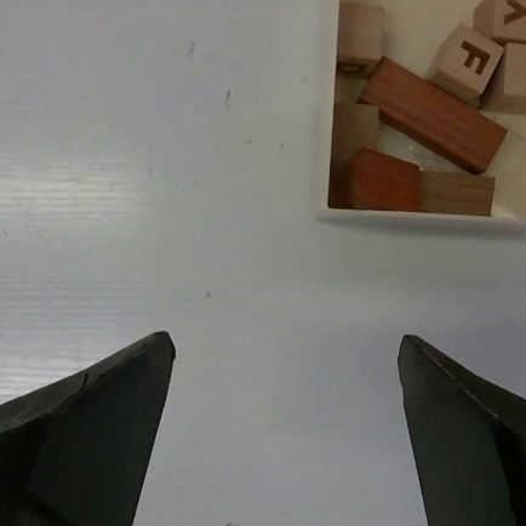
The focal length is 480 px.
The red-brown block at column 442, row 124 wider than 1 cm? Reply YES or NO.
YES
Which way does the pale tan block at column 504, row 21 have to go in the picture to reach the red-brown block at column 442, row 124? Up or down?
down
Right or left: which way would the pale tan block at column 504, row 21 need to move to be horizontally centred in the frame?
left
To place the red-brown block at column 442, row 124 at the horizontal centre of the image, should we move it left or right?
left
